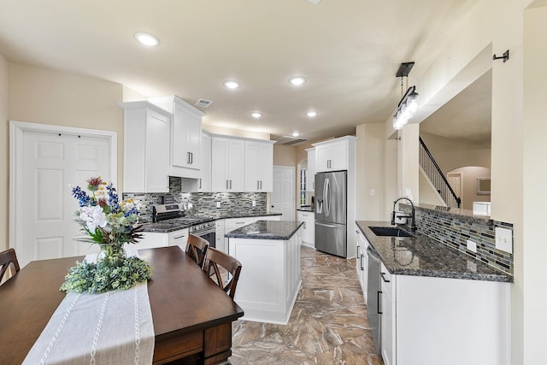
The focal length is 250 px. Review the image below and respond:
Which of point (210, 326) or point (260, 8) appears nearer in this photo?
point (210, 326)

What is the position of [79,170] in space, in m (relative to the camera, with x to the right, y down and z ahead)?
(-2.25, -0.14, 2.93)

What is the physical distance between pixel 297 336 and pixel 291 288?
56cm

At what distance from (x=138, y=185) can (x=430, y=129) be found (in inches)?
239

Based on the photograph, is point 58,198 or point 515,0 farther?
point 58,198

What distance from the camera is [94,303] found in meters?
1.13

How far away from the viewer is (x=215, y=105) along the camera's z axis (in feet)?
12.8

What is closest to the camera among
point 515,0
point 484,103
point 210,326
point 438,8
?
point 210,326

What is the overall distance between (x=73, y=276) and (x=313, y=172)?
16.8 feet

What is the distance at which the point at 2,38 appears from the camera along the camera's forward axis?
84.6 inches

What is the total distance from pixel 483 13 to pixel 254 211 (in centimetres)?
469

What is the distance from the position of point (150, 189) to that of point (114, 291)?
209 centimetres

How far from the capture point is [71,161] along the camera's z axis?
2881 millimetres

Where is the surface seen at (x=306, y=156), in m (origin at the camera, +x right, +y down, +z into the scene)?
(0.96, -0.77, 7.31)

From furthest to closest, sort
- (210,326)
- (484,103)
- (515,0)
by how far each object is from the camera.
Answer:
1. (484,103)
2. (515,0)
3. (210,326)

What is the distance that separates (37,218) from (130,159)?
110 cm

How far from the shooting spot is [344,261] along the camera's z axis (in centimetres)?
478

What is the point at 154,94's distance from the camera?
11.2 ft

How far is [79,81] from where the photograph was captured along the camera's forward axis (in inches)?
113

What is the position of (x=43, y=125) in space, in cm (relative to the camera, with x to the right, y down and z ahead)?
(-244, -61, 267)

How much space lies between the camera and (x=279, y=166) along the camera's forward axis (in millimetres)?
7066

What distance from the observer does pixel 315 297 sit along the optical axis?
3.13 metres

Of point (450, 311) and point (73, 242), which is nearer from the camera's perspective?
point (450, 311)
